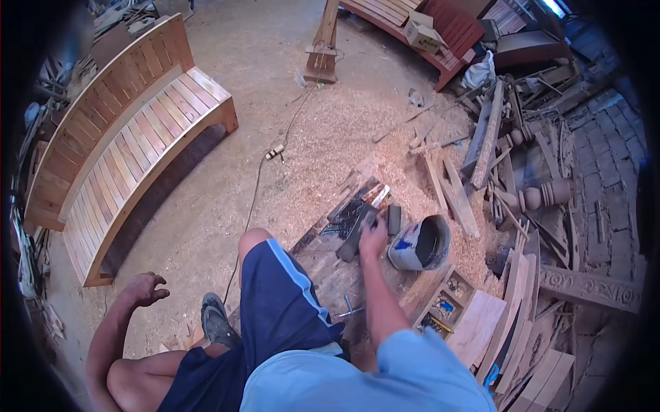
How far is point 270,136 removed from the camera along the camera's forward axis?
1508 millimetres

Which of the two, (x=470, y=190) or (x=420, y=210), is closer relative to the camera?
(x=420, y=210)

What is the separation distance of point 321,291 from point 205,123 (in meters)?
1.24

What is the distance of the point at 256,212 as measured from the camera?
1.35 m

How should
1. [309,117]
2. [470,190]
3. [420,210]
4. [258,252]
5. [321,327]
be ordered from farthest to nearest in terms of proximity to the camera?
[309,117] > [470,190] > [420,210] > [258,252] > [321,327]

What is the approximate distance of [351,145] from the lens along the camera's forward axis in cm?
129.2

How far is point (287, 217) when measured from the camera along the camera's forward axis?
1.37m

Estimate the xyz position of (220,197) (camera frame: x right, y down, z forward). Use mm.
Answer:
(-797, -67, 1338)

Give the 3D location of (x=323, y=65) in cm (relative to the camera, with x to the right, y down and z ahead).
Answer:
(-8.3, -125.8, 155.5)

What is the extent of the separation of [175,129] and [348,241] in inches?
48.11

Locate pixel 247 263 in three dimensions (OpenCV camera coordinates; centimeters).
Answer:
(-23.1, 15.0, 52.3)

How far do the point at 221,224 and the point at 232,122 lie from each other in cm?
77.0

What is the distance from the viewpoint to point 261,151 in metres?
1.47

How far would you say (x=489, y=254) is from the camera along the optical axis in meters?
1.15

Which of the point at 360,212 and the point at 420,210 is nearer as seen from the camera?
the point at 360,212

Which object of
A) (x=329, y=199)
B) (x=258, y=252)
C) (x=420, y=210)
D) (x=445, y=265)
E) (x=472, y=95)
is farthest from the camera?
(x=472, y=95)

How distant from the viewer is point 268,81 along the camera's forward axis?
156.5cm

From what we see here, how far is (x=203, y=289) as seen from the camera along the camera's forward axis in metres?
1.15

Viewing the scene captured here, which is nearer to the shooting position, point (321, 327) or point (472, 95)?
point (321, 327)

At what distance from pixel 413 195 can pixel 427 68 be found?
2.32 metres

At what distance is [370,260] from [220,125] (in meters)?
1.56

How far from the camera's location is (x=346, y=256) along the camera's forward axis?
2.131ft

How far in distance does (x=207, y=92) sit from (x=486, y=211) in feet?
7.11
